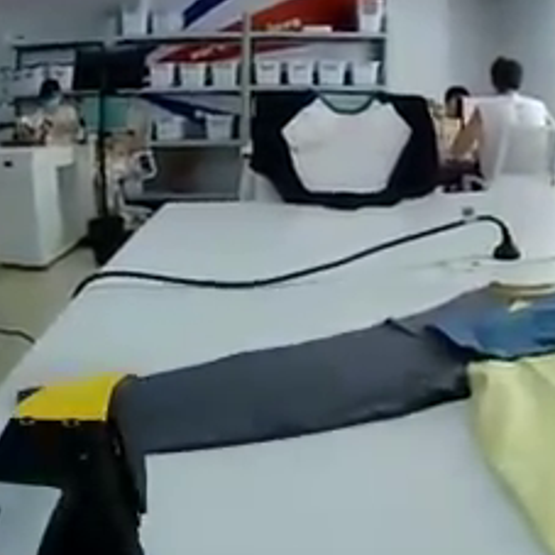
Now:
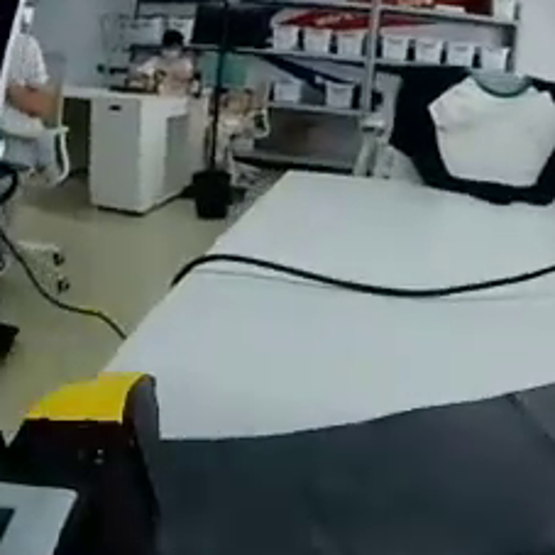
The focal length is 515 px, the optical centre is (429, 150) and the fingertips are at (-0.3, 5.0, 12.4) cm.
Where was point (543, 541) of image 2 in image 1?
[308, 426]
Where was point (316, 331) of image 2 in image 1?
[177, 319]
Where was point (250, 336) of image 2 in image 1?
[130, 323]
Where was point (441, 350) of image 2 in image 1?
[269, 320]
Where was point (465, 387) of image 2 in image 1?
[279, 339]
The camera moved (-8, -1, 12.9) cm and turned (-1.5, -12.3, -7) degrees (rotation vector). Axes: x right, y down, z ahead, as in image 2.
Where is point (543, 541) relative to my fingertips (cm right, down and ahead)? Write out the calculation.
Match in image 1: (308, 426)
Lens distortion: too large to triangulate
Depth ≈ 16.7 cm
Right of the camera ≈ 4.9 cm
Down from the camera ≈ 16.5 cm
Offset = (right, down, depth) − fingertips = (4.9, 16.5, 16.7) − (-0.3, 5.0, 12.4) = (5.2, 11.5, 4.3) cm
Between the fingers? no
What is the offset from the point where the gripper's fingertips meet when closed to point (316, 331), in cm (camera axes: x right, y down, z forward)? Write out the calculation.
Match in image 1: (177, 319)
Lens distortion: too large to triangulate
Depth ≈ 36.0 cm
Right of the camera ≈ -8.4 cm
Down from the camera ≈ 13.4 cm
Offset = (right, down, depth) − fingertips = (-8.4, 13.4, 36.0) − (-0.3, 5.0, 12.4) = (-8.1, 8.4, 23.6) cm
Between the fingers? no
